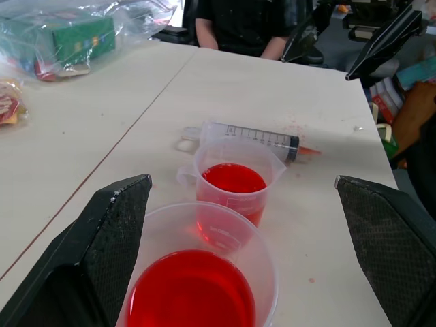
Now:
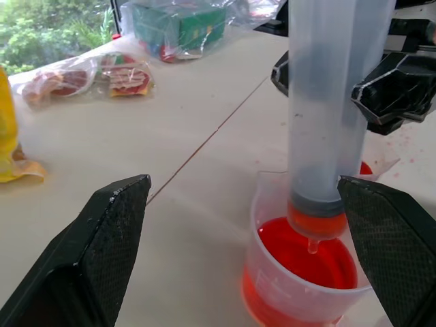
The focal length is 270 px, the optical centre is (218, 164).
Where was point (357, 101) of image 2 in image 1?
moved
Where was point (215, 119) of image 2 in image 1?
[105, 143]
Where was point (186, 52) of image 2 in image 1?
[68, 68]
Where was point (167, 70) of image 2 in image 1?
[47, 90]
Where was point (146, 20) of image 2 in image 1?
[9, 33]
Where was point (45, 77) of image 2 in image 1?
out of view
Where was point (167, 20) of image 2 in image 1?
[35, 33]
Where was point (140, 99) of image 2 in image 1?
[8, 129]
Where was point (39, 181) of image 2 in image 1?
out of view
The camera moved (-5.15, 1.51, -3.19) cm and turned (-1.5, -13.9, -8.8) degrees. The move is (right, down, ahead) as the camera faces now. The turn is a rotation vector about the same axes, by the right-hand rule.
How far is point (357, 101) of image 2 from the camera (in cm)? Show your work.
Match in image 1: it moved, so can't triangulate
Depth by eye ~ 10.2 cm
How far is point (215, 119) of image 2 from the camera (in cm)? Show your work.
Match in image 1: (105, 143)
Lens distortion: small
With the camera's turn undone = (105, 143) rotated by (1.5, 13.9, 8.8) degrees = (180, 126)
Parallax in x = 180 - 215 = -35 px
Pixels from centre = 180 - 218 = -38 px
Depth = (focal length * move right - pixels from centre * move ahead) / parallax = (270 * (-5.15) - (-38) * (-3.19)) / (-35) = (-1390.5 - 121.22) / (-35) = -1511.72 / (-35) = 43.2 cm
